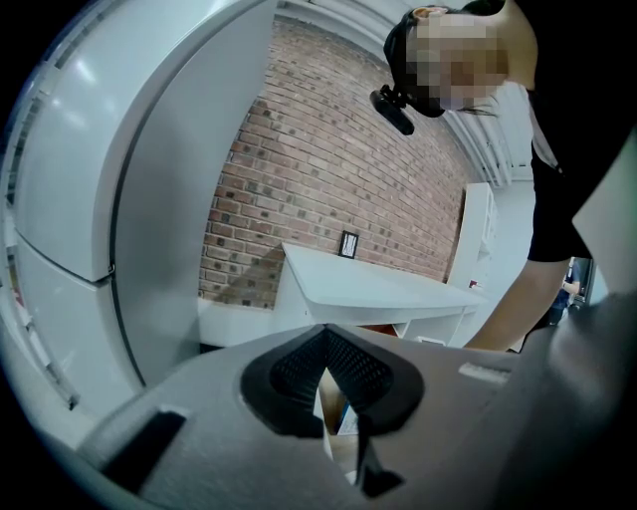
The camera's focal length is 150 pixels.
Q1. i need the depth for the surface at (x=288, y=212)
A1. Around 0.744 m.

Q2. Estimate how far from the lens the surface at (x=342, y=244) is.
A2. 0.864 m, roughly.

Q3. Depth reading at the surface at (x=232, y=303)?
A3. Roughly 0.715 m.

Q4. What's the depth to the surface at (x=421, y=251)?
A4. Depth: 1.184 m.

Q5. Please estimate how far the surface at (x=196, y=330) lies from the surface at (x=266, y=252).
A5. Roughly 0.580 m.

Q6. Camera distance of the surface at (x=196, y=330)?
A6. That's 0.603 m.

